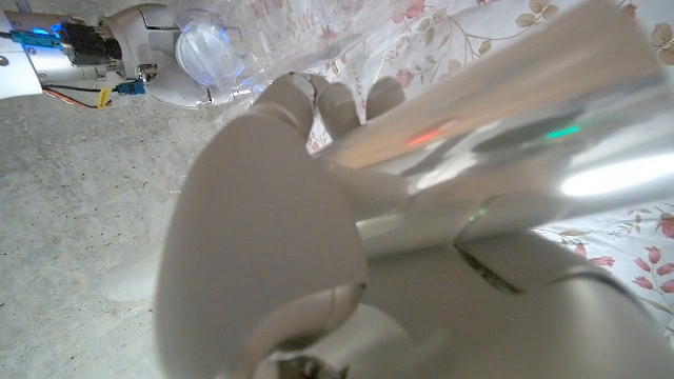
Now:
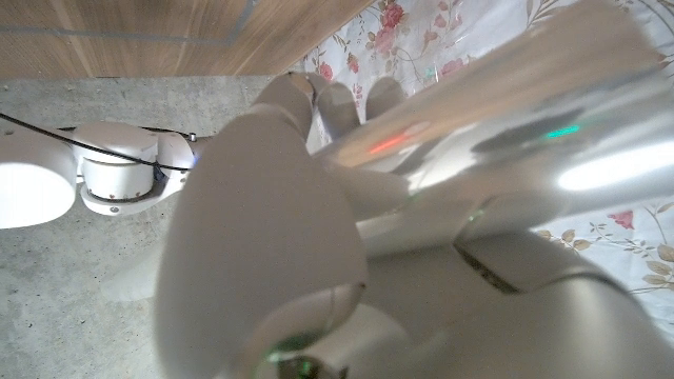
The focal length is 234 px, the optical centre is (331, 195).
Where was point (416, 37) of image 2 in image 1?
out of view
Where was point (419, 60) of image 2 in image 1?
out of view
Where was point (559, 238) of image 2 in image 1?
hidden
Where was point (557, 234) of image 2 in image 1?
hidden
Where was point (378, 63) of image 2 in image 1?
out of view
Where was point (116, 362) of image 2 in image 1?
[59, 340]
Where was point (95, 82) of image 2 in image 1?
out of view
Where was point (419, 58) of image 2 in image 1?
out of view
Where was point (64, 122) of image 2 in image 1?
out of view
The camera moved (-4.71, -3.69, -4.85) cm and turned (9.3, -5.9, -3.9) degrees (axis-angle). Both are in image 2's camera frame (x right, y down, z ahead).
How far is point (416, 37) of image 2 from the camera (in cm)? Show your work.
Same point in image 1: out of view, so can't triangulate
Depth ≈ 50.5 cm
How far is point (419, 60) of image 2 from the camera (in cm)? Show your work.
Same point in image 1: out of view, so can't triangulate
Depth ≈ 51.1 cm
